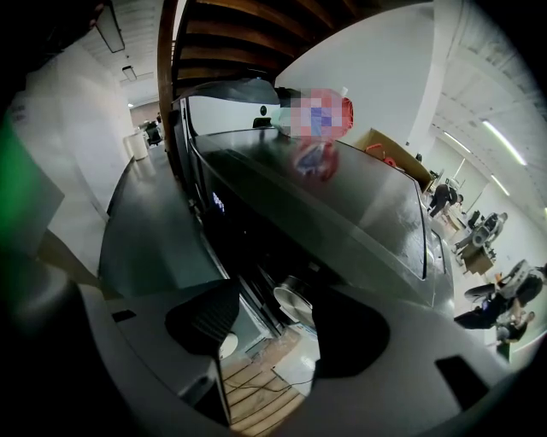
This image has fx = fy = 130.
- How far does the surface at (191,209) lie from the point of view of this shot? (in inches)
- 47.7 inches
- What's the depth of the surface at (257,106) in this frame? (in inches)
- 20.7 inches
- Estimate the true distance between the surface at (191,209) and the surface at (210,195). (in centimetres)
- 121.4 centimetres
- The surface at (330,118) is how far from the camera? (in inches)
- 13.1 inches
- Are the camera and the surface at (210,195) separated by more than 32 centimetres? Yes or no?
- no
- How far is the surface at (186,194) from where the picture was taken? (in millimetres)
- 1449 millimetres
